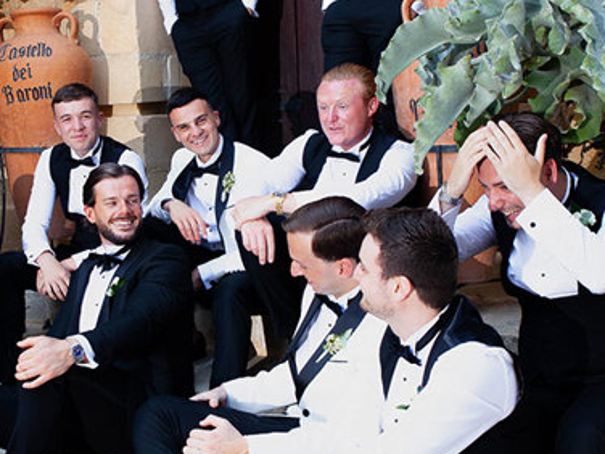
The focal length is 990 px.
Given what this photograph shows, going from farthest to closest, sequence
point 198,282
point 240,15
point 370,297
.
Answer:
point 240,15 → point 198,282 → point 370,297

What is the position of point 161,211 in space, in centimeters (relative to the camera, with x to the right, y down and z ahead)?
(-56, -6, 391)

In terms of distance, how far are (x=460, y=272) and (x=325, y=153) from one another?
0.66m

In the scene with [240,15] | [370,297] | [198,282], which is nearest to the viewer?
[370,297]

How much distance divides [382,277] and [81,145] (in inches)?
90.2

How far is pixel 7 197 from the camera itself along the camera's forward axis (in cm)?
558

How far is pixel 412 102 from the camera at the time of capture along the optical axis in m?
3.75

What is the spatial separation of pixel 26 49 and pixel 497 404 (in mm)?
3289

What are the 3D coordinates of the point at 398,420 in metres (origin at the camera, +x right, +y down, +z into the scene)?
(0.21, 0.43, 2.23)

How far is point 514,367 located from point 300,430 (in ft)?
1.86

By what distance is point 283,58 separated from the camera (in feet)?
16.8

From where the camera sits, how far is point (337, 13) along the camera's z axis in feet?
14.1

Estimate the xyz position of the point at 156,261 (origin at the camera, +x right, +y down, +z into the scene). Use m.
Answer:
(-0.47, 0.11, 3.21)

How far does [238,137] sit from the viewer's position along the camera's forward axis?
4.83 meters

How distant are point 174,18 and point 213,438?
9.33 ft

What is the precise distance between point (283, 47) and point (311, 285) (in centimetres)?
259

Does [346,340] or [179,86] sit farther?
[179,86]

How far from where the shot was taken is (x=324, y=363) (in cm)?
263

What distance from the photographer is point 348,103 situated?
350 centimetres

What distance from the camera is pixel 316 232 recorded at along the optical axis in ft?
8.76

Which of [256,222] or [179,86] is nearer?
[256,222]

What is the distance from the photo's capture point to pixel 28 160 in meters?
4.66

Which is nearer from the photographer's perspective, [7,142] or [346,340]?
[346,340]
